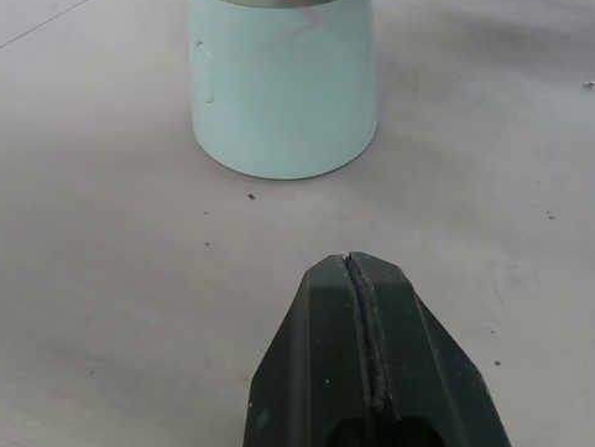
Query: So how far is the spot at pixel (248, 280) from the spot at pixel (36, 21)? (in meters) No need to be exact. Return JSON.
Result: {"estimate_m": 0.22}
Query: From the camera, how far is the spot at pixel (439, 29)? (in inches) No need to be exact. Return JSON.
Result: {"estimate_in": 11}
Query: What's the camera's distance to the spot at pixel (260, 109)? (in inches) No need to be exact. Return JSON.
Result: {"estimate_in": 7}
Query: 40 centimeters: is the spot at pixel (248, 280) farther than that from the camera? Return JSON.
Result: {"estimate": false}
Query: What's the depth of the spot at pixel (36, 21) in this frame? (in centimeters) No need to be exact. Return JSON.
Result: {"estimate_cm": 28}
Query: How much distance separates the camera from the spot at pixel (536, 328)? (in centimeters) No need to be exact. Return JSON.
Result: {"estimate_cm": 14}
